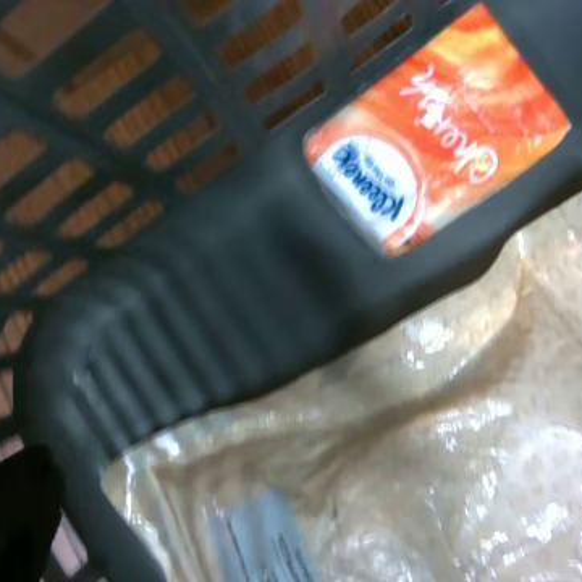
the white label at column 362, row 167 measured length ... 36 millimeters
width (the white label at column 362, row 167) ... 25 millimeters
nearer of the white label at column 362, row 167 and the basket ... the basket
